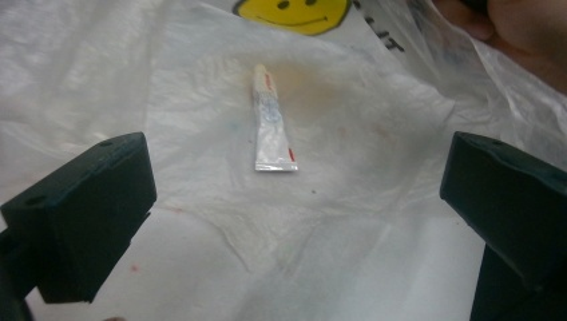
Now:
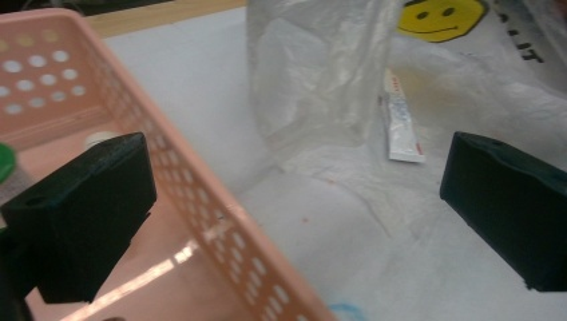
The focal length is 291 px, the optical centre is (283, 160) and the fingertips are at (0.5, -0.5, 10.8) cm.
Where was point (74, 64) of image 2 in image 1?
out of view
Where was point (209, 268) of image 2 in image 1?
out of view
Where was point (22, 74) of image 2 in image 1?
out of view
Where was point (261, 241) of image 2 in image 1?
out of view
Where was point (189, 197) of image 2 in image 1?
out of view
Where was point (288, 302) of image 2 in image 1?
out of view
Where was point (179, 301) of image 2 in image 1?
out of view
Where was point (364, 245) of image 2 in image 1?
[213, 289]
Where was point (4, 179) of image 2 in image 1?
out of view
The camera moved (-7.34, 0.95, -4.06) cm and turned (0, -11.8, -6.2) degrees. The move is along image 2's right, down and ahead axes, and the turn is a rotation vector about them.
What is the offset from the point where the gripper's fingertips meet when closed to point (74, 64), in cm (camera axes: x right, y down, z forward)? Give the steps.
Same point in image 1: out of view, so can't triangulate
Depth by eye ≈ 23.0 cm
Right of the camera ≈ -16.8 cm
Down from the camera ≈ -7.7 cm
From the fingertips = (right, down, depth) − fingertips = (-16.8, -7.7, 23.0) − (0.5, -0.5, 10.8) = (-17.3, -7.2, 12.2) cm
Between the fingers? no
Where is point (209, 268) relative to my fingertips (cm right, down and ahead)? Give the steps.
Same point in image 1: out of view, so can't triangulate
Depth by eye ≈ 18.7 cm
Right of the camera = (x − centre x) × depth ÷ focal length = (209 − 283) × 18.7 ÷ 291 = -4.8 cm
Down from the camera = (y − centre y) × depth ÷ focal length = (268 − 160) × 18.7 ÷ 291 = 6.9 cm
From the fingertips = (right, down, depth) − fingertips = (-4.8, 6.9, 18.7) − (0.5, -0.5, 10.8) = (-5.3, 7.4, 7.9) cm
Between the fingers? no
